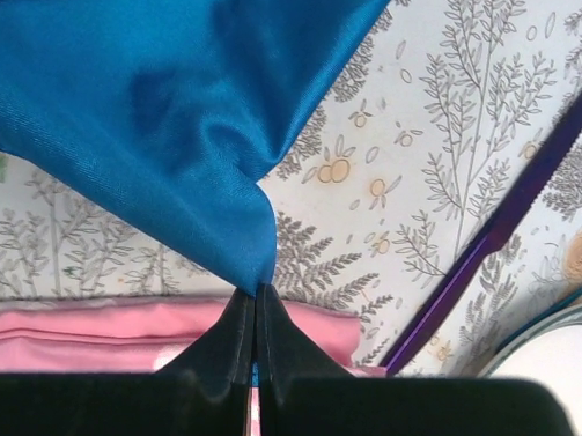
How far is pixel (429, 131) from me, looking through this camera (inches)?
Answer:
That's 9 in.
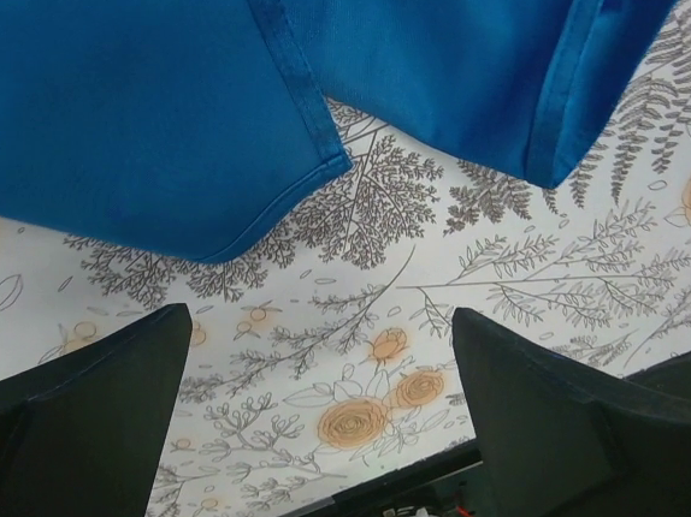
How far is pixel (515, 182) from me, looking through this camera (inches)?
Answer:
That's 8 in.
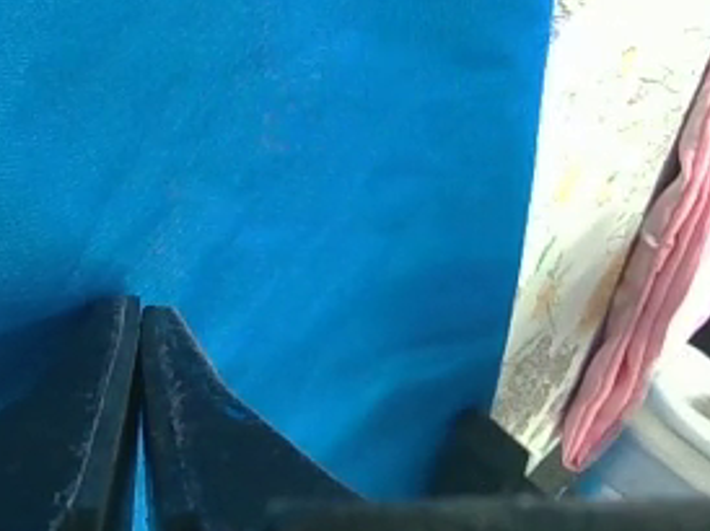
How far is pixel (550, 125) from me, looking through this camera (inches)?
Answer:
That's 11 in.
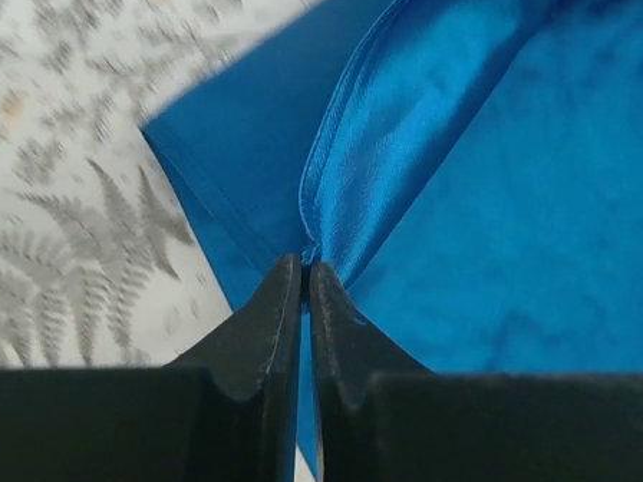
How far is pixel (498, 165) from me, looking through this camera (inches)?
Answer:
That's 11 in.
